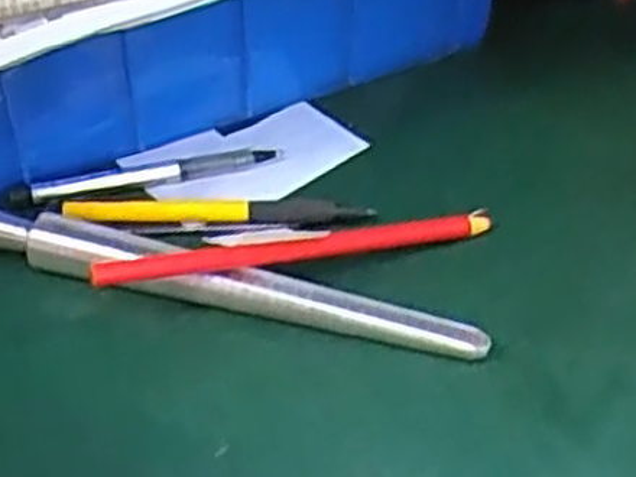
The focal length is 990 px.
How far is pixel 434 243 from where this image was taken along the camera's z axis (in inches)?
16.49

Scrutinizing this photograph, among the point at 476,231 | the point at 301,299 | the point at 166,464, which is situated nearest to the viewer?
the point at 166,464

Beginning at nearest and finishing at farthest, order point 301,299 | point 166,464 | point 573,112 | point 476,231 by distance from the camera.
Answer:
point 166,464, point 301,299, point 476,231, point 573,112

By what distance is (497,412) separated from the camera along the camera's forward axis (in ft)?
1.179

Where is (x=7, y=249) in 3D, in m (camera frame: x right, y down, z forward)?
(-0.132, 0.004, 0.408)

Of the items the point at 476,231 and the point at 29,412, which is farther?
the point at 476,231

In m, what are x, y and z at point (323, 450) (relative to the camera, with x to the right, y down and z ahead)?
(0.002, 0.074, 0.345)

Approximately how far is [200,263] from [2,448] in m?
0.103

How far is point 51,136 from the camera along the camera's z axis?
1.485ft

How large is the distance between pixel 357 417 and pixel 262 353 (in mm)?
45

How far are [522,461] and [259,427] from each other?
0.089 meters

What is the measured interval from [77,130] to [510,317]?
21.0 centimetres

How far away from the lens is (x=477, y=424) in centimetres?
35.6

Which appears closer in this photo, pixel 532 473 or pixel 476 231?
pixel 532 473

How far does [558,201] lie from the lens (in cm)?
44.6

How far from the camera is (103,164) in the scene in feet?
1.480

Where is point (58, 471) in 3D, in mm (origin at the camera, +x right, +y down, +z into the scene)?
(-92, 83, 341)

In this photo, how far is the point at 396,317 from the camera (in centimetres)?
37.5

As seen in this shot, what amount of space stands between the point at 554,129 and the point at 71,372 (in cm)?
25.1

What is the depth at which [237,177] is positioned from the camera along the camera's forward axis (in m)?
0.443

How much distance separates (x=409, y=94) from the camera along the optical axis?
50.0 centimetres

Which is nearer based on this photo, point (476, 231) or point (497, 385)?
point (497, 385)

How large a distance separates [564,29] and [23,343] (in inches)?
11.91
